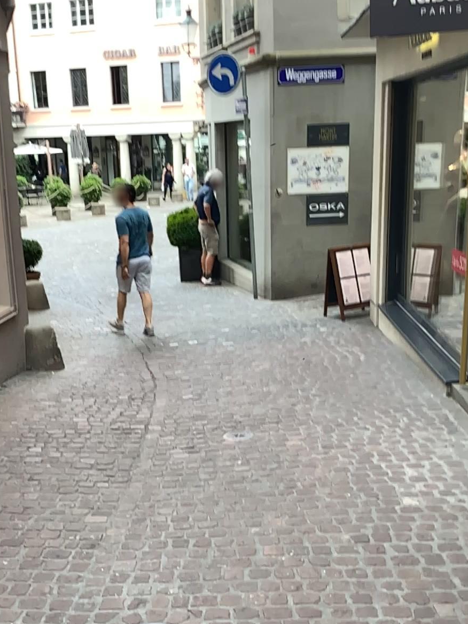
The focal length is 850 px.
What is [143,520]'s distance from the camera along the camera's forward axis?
4.01 metres

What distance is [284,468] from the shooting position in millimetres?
4662

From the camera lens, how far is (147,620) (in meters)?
3.08

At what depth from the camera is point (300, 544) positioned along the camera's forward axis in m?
3.69
